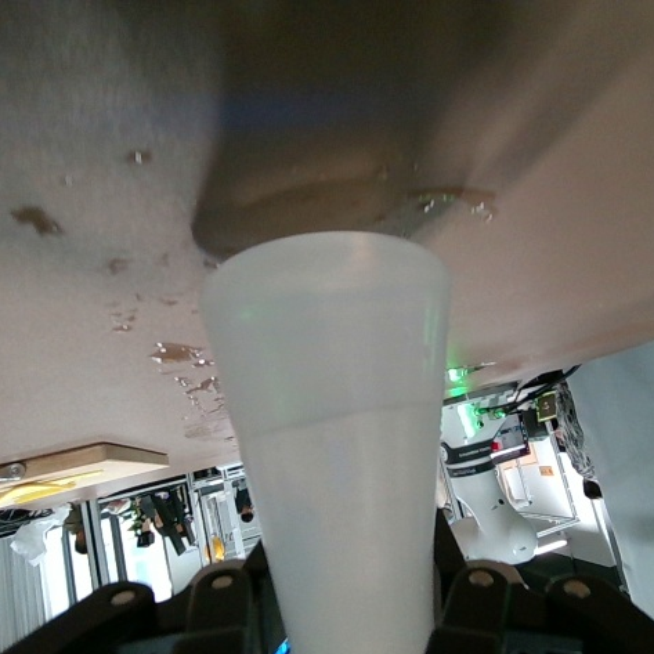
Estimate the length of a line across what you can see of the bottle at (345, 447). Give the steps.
Real span ≈ 4.8 cm
Endpoints: (239, 447), (437, 447)
Span in the image = 437 − 239 = 198 px
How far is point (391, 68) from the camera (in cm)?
9.1
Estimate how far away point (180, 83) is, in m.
0.082
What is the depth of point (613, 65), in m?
0.107
